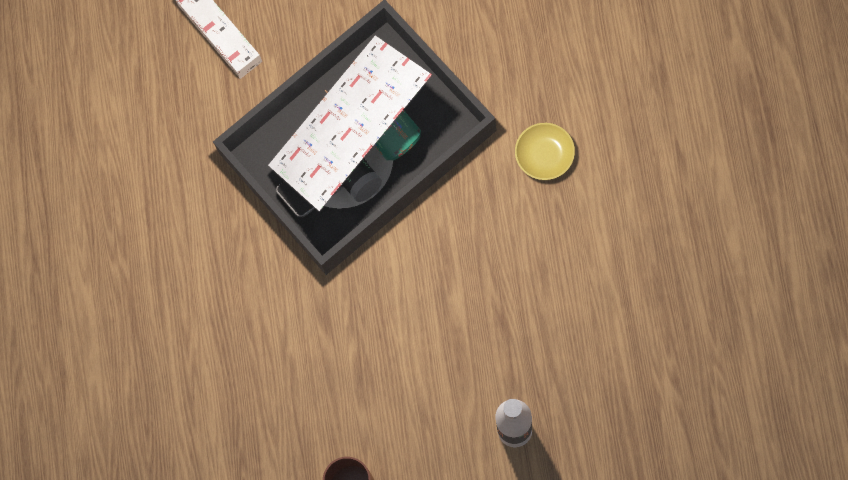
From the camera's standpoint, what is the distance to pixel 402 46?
11.491 ft

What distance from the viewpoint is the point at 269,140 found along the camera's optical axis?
136.75 inches

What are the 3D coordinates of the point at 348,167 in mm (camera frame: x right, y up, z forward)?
(-127, 122, 3257)

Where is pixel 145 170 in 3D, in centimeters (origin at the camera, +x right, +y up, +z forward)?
(-50.2, 12.5, 347.7)

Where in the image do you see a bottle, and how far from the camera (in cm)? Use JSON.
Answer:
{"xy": [514, 423], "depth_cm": 314.5}

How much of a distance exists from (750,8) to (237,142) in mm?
955

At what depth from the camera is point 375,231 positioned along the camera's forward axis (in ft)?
11.191

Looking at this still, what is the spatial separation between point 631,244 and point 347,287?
505mm

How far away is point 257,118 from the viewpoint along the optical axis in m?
3.434

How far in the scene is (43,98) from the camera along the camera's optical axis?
11.559ft

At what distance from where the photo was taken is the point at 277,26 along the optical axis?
3530mm

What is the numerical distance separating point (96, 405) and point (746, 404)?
112.7cm

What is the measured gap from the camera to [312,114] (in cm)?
340.6

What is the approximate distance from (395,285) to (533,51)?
497 mm

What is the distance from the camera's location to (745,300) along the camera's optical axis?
3.351 metres
